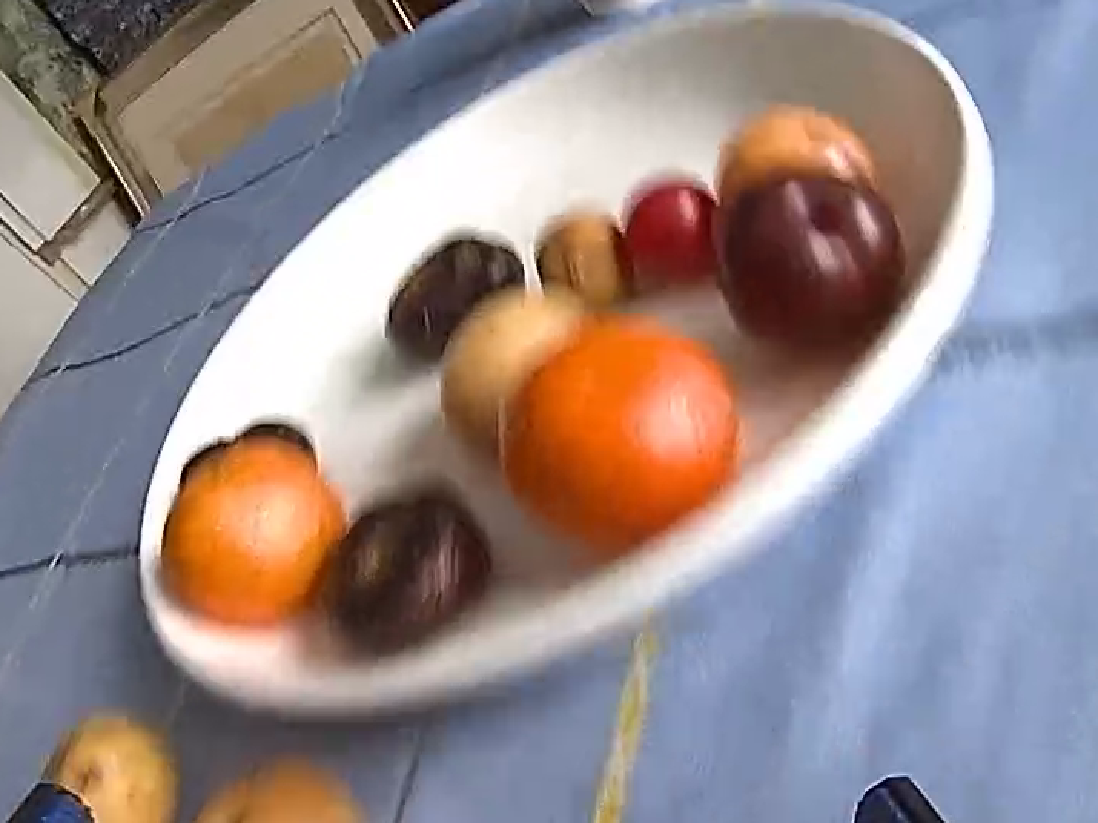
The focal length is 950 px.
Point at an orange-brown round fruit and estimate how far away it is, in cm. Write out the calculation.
Location: (621, 438)
Endpoints: (533, 509), (712, 357)
Size in pixels = sqrt((712 - 533)^2 + (509 - 357)^2) = 235 px
True size: about 4.4 cm
Distance from the camera = focal length * true size / size in pixels = 950 * 4.4 / 235 = 17.8 cm
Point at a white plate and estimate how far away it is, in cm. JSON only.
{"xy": [654, 97], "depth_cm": 29.6}
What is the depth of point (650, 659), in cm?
18.6
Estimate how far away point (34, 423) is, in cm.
55.8
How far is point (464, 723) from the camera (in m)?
0.205
